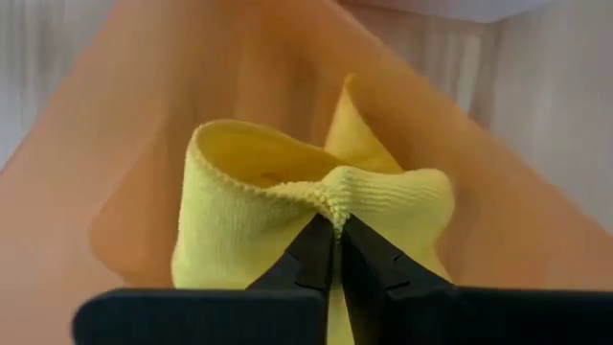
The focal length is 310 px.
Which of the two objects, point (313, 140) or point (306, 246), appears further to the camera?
point (313, 140)

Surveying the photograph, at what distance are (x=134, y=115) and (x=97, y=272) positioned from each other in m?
0.100

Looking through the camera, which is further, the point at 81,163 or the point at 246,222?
the point at 81,163

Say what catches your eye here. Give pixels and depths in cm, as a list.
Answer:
- yellow towel (288, 193): 10.2 cm
- orange basket (145, 126): 18.2 cm

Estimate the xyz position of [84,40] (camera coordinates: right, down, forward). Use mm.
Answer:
(-130, -78, 177)

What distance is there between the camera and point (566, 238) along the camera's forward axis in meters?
0.192

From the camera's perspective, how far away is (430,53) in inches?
6.98

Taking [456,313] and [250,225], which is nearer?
[456,313]

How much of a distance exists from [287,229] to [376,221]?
0.032 meters

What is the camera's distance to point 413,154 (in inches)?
7.19

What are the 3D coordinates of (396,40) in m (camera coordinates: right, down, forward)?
(0.050, -0.076, 0.176)

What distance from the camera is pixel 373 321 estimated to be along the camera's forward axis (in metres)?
0.066

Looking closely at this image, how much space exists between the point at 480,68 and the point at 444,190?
9.6 cm

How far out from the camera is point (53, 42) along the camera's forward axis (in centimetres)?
17.7

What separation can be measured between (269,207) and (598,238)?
0.215m

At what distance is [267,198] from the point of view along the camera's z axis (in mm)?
102

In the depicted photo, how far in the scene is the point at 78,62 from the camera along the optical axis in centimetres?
17.9

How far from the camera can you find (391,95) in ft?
0.587
